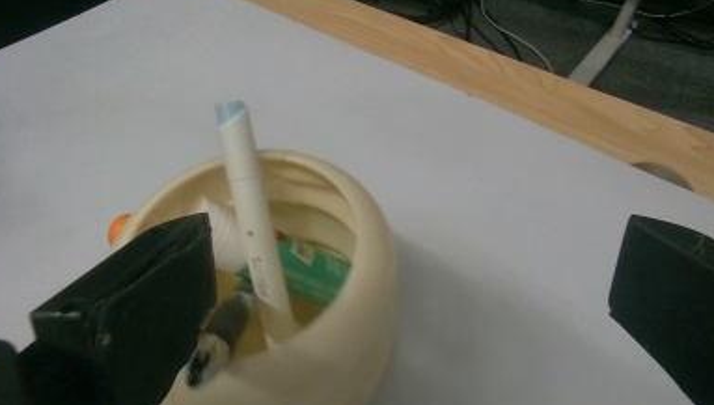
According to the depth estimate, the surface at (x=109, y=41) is 40.3 cm from the camera.
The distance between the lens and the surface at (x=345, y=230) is 18.2 cm.
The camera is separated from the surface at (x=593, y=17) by 153.6 cm.
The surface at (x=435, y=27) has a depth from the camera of 154.4 cm.
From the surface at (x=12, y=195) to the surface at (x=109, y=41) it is 19.1 cm.
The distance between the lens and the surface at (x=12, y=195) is 28.8 cm.
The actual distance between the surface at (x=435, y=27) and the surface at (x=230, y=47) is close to 133.9 cm.
